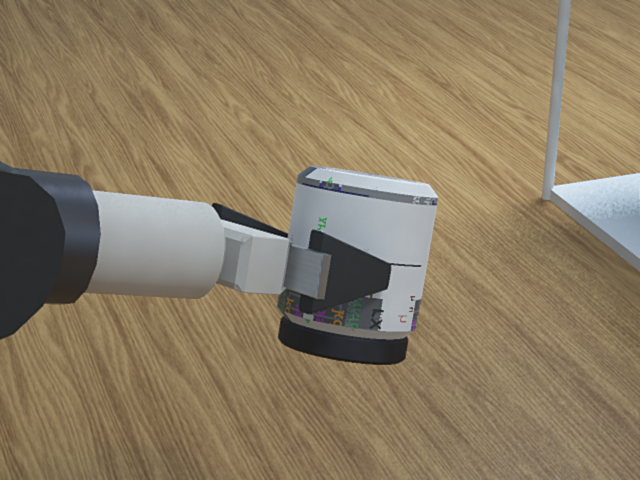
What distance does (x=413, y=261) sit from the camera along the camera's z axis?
75.8cm

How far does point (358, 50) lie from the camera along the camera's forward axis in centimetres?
197.1

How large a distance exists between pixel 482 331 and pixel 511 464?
20.7 cm

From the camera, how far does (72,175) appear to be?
0.668 m

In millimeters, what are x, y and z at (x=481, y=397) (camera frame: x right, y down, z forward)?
(136, 132, 1139)

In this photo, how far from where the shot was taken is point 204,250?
69.2 centimetres

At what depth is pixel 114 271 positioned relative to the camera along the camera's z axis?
0.666m

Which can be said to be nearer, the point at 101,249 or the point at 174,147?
the point at 101,249

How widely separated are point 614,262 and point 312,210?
68.3 cm

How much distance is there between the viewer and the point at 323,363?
3.892 ft

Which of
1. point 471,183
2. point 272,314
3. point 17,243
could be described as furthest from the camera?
point 471,183

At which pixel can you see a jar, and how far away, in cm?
[376, 231], 74.3 cm

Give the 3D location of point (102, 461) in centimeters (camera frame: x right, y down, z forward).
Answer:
(-16.9, 17.2, 105.3)

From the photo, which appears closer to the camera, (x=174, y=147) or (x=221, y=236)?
(x=221, y=236)

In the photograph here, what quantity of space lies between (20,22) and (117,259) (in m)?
1.502

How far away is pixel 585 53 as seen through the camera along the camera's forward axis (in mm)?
1967

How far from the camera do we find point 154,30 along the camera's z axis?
6.723 ft

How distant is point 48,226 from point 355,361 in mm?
209
